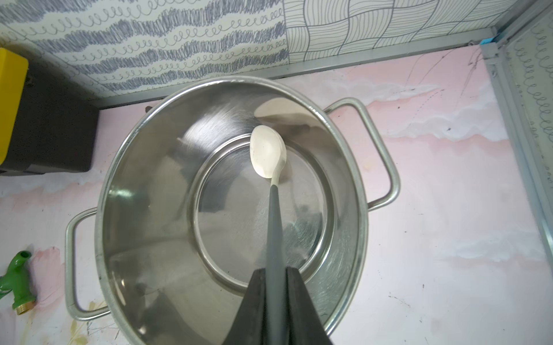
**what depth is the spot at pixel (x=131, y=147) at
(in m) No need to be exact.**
0.22 m

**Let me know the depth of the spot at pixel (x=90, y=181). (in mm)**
413 mm

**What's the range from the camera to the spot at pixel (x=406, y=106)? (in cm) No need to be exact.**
34 cm

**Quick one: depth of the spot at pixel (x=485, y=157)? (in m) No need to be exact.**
0.31 m

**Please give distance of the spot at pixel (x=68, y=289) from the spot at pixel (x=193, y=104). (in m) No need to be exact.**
0.21 m

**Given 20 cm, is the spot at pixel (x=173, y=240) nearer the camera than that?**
No

